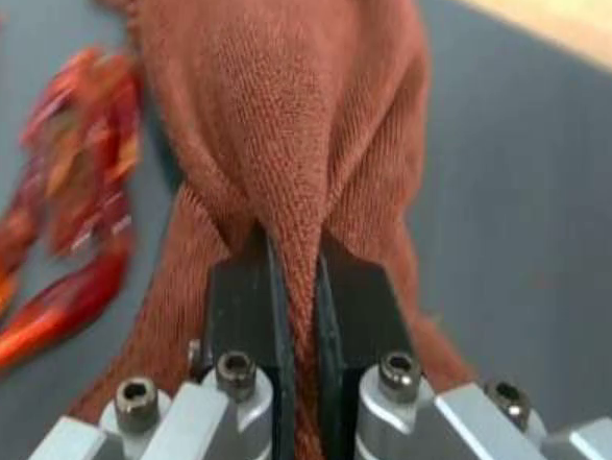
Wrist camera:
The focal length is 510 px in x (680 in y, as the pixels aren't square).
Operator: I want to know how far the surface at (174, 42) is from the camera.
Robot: approx. 16.2 centimetres
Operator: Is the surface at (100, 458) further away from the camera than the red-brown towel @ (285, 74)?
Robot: no
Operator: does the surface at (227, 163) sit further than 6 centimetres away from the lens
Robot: yes
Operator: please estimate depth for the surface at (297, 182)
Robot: approx. 12.4 centimetres
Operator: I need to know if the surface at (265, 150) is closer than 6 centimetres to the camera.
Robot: no
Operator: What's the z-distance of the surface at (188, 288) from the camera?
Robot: approx. 13.4 centimetres
